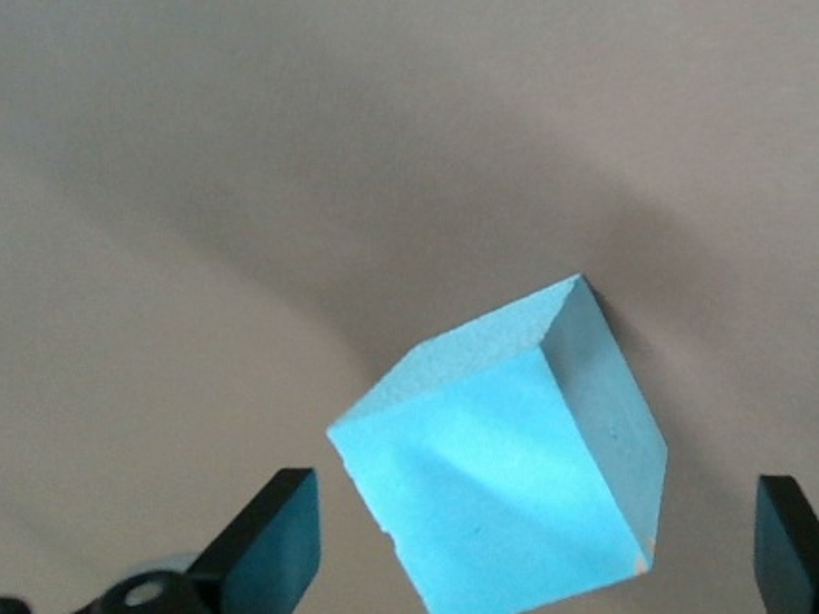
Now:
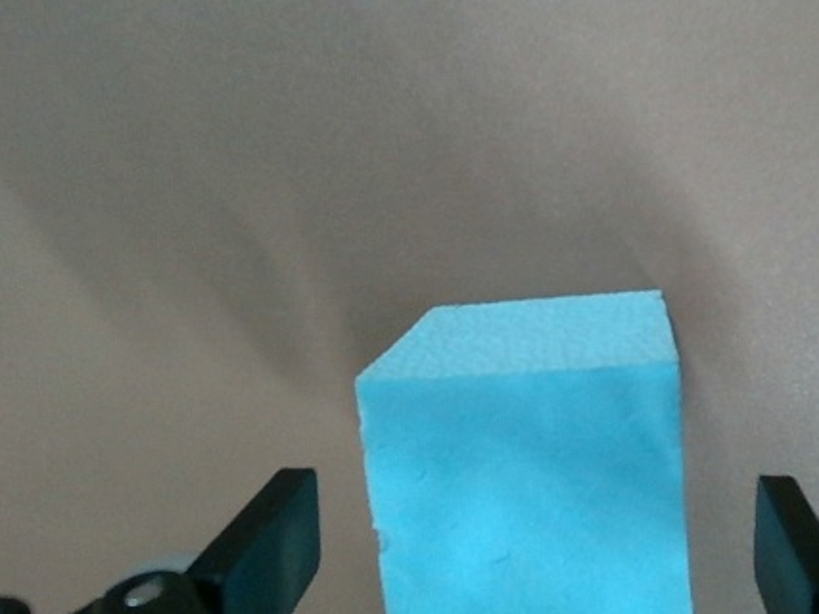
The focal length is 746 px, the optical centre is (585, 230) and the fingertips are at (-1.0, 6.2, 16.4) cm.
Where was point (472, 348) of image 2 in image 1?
[416, 377]
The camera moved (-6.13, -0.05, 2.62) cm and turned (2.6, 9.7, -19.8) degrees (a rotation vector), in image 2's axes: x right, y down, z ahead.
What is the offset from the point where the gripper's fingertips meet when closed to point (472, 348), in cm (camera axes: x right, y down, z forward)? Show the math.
Same point in image 1: (416, 377)
Lens distortion: small
With the camera's turn undone = (416, 377) rotated by (-2.6, -9.7, 19.8) degrees = (227, 328)
Parallax in x = 227 - 472 = -245 px
Pixels from centre = 227 - 585 = -358 px
Depth = (focal length × move right - pixels from centre × move ahead) / parallax = (746 × (-6.13) - (-358) × 2.62) / (-245) = (-4572.98 - (-937.96)) / (-245) = -3635.02 / (-245) = 14.8 cm
Right of the camera = (x - centre x) × depth / focal length = (472 - 585) × 14.8 / 746 = -2.2 cm
Down from the camera = (y - centre y) × depth / focal length = (348 - 230) × 14.8 / 746 = 2.3 cm
Offset = (right, down, depth) - fingertips = (-2.2, 2.3, 14.8) - (-1.0, 6.2, 16.4) = (-1.2, -3.9, -1.6) cm
If I closed now, would that point be between the fingertips? no
